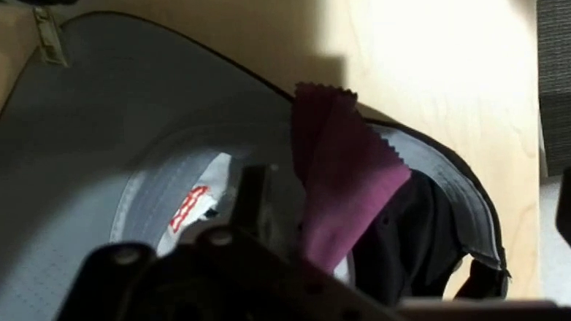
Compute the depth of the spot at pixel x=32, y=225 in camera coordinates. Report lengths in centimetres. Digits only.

28.5

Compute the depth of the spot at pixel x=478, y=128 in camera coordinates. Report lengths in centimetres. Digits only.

28.8

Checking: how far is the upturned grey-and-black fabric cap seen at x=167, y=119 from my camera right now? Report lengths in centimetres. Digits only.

26.5

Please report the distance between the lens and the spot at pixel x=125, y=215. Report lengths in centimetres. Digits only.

28.3

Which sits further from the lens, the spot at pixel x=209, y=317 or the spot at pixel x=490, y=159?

spot at pixel x=490, y=159

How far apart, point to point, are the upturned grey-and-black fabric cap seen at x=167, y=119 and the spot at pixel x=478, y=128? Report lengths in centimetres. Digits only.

16.5

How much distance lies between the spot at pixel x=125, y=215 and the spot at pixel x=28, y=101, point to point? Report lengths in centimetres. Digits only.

7.3

